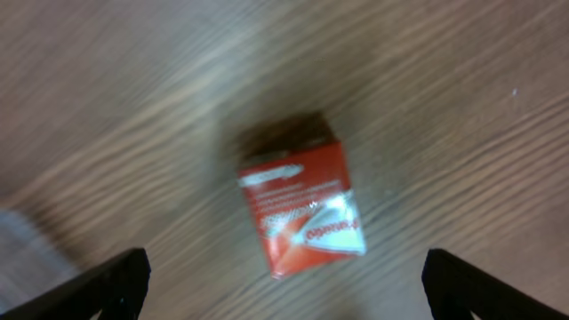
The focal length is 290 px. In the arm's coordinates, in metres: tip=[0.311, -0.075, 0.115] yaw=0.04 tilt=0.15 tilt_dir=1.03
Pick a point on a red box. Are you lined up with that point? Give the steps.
Red box: pixel (297, 188)
Where the gripper would land: (270, 169)
Gap right in the picture ~ 0.017 m
Gap up in the picture ~ -0.014 m
Picture right, in the arm's axes = (cos(yaw), sin(yaw)) = (cos(0.04), sin(0.04)) = (0.999, 0.040)
Picture up, in the arm's axes = (-sin(yaw), cos(yaw)) = (-0.040, 0.999)
Move = gap right * picture right + gap up * picture up = 0.017 * (0.999, 0.040) + (-0.014) * (-0.040, 0.999) = (0.018, -0.013) m
Goal = tip + move = (0.311, -0.075) + (0.018, -0.013) = (0.329, -0.088) m
Distance to move = sqrt(0.018**2 + (-0.013)**2) = 0.022 m
Lined up (within 0.02 m)? 0.022 >= 0.02, so no
